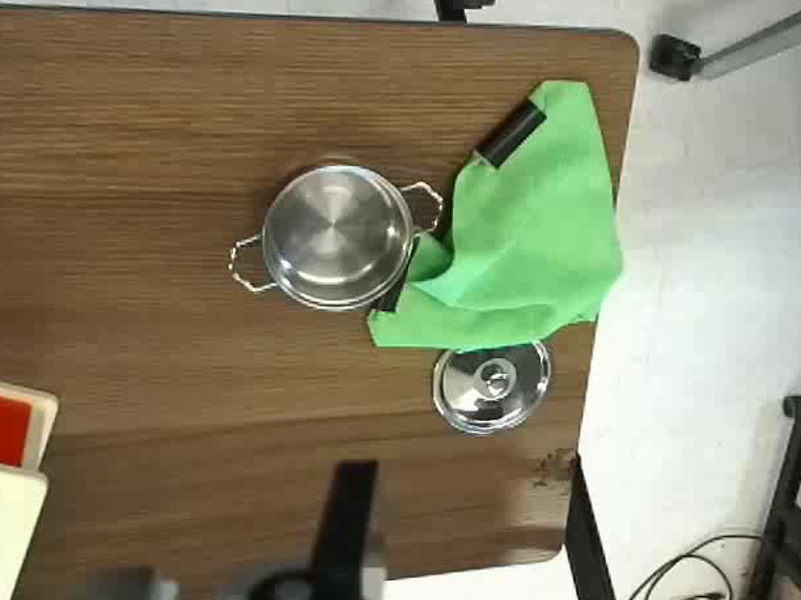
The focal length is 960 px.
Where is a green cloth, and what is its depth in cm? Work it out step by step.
Position in the image: (528, 266)
Endpoints: (453, 197), (605, 292)
Apparent size = √((605 − 453)² + (292 − 197)²) = 179 px
True size ≈ 13.0 cm
Distance = focal length × true size ÷ apparent size = 960 × 13.0 ÷ 179 = 69.7 cm
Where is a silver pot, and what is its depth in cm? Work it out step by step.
Position in the image: (335, 239)
Endpoints: (317, 307), (352, 165)
Apparent size = √((352 − 317)² + (307 − 165)²) = 146 px
True size ≈ 10.0 cm
Distance = focal length × true size ÷ apparent size = 960 × 10.0 ÷ 146 = 65.8 cm
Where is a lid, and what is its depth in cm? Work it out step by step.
Position in the image: (487, 381)
Endpoints: (433, 395), (548, 384)
Apparent size = √((548 − 433)² + (395 − 384)²) = 116 px
True size ≈ 9.2 cm
Distance = focal length × true size ÷ apparent size = 960 × 9.2 ÷ 116 = 76.1 cm
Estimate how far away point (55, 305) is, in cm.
62.6
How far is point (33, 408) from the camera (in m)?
0.639
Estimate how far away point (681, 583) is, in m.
1.992
